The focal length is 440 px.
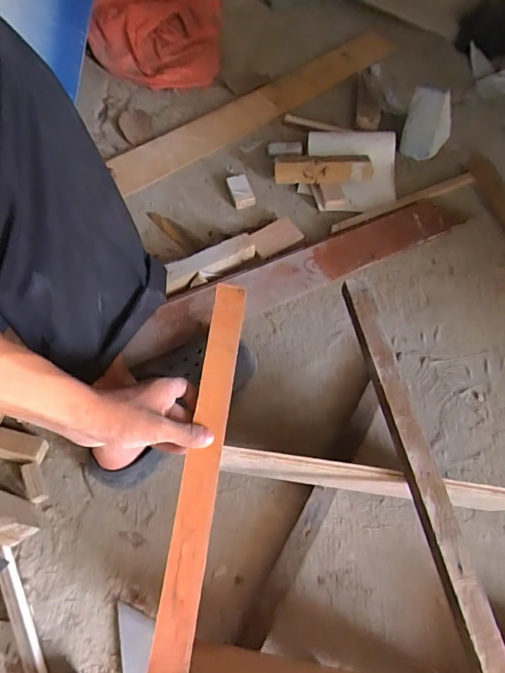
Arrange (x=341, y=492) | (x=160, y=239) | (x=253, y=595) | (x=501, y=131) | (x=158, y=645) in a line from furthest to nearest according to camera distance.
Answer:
(x=501, y=131) → (x=160, y=239) → (x=341, y=492) → (x=253, y=595) → (x=158, y=645)

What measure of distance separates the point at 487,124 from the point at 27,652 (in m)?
1.237

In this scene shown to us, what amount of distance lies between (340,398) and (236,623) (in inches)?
13.05

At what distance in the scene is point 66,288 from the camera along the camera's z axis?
0.435m

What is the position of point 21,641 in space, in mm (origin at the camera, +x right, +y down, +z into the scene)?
(-271, 357, 520)

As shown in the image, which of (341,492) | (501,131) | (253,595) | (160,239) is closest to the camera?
(253,595)

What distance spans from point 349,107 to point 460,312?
2.151ft

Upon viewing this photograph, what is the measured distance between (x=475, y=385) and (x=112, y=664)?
0.640 metres

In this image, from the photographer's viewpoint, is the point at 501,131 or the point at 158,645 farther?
the point at 501,131

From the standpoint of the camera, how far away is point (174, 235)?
0.846 metres

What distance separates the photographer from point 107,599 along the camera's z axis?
55.6 centimetres

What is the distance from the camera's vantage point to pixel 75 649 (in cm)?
53.1

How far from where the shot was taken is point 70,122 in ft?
1.253

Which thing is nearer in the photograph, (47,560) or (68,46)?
(47,560)

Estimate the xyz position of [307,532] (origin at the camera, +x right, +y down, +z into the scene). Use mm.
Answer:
(71, 255, 578)

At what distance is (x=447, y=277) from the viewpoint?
2.698 ft

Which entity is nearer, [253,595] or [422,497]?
[422,497]

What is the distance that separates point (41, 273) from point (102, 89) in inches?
33.03

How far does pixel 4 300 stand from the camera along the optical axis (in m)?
0.412

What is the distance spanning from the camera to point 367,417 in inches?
25.98

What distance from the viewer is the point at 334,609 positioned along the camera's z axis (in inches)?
22.08

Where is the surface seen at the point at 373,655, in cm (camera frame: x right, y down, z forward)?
(14.5, 38.5, 53.6)

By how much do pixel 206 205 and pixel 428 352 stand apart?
0.505 metres
